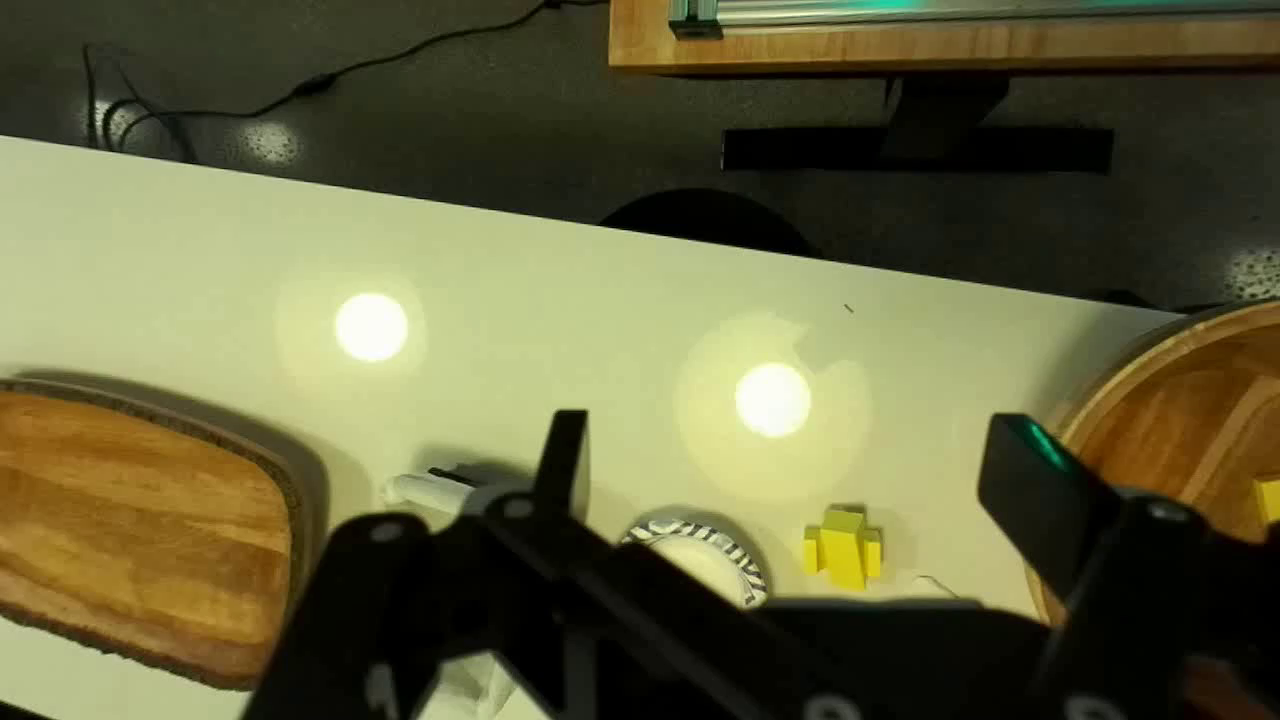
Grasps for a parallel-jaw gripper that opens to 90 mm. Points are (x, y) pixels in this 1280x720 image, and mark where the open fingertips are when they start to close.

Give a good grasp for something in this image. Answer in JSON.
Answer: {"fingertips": [[792, 544], [895, 544]]}

